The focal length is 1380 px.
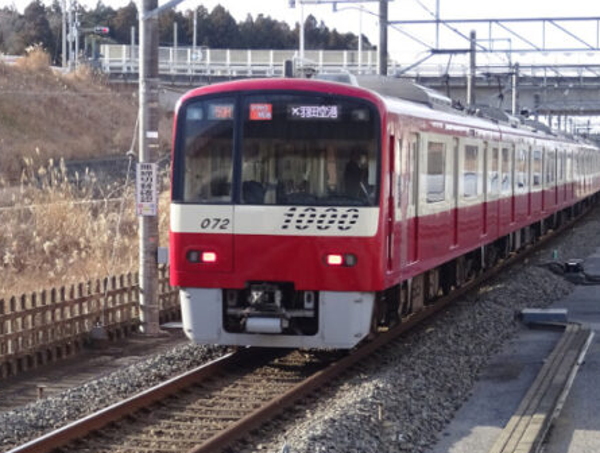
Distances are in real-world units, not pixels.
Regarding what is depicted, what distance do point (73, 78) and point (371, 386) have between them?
4583 cm

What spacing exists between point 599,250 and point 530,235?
1734 millimetres

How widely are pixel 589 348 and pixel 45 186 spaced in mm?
10732

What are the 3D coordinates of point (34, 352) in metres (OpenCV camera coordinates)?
(-2.66, 1.26, 13.74)

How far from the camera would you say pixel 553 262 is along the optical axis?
85.6 ft

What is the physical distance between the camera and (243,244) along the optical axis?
12752 mm

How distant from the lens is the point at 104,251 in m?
20.4

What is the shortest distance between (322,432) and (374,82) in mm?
7566

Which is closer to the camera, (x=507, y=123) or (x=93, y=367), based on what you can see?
(x=93, y=367)

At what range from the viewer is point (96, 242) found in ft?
65.5

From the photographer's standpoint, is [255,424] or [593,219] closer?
[255,424]

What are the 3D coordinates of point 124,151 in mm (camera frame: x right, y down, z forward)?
(-6475, -2764, 51051)

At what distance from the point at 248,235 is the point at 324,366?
1.59 m

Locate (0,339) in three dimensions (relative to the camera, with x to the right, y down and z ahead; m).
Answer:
(-2.85, 1.07, 13.07)

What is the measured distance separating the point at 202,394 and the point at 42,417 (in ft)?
5.73

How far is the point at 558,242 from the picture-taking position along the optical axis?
111ft

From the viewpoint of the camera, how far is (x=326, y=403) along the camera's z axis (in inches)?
444

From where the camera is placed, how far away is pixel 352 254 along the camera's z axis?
41.3 ft

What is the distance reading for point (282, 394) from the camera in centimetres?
1157

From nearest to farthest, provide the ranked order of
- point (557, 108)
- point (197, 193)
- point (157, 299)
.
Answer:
point (197, 193) < point (157, 299) < point (557, 108)

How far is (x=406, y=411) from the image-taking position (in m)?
10.8

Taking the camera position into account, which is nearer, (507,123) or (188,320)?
(188,320)

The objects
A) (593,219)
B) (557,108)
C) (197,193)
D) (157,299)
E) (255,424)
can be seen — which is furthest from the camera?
(557,108)
